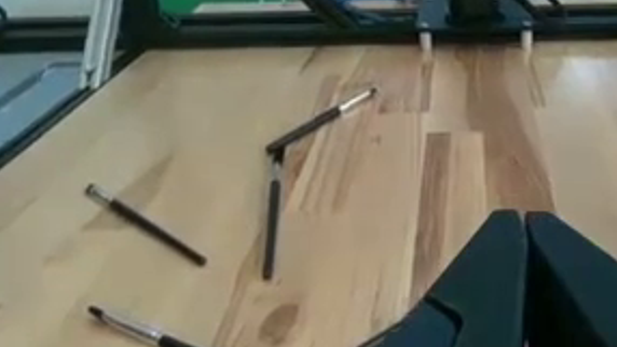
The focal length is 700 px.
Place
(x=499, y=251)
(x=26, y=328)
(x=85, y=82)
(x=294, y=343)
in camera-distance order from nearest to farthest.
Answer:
(x=499, y=251), (x=294, y=343), (x=26, y=328), (x=85, y=82)

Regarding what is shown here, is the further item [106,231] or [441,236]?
[106,231]

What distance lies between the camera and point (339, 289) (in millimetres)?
392

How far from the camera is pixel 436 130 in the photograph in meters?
0.551

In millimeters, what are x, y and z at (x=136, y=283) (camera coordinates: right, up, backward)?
(-91, -60, -424)

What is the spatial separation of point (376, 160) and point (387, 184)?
38mm

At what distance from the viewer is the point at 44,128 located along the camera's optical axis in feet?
2.081

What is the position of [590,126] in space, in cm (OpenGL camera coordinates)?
(22.2, 3.6, -52.3)

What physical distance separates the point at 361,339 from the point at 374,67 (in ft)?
1.259

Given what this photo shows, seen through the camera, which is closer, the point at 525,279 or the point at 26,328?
the point at 525,279

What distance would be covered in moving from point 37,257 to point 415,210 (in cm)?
22.5

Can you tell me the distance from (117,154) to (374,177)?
0.204 m

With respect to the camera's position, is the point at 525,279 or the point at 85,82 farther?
the point at 85,82

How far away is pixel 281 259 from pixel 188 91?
29.7cm

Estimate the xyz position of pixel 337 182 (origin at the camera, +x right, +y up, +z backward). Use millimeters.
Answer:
(22, -6, -497)

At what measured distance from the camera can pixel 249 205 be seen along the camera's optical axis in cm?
48.2

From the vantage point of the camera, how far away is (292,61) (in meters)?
0.723

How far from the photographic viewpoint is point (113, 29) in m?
0.743

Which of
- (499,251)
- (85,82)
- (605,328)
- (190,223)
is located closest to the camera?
(605,328)

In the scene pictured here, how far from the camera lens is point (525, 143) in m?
0.511

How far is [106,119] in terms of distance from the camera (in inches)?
25.19

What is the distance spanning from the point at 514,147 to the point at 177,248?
0.244m

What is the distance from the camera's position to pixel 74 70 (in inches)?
30.21
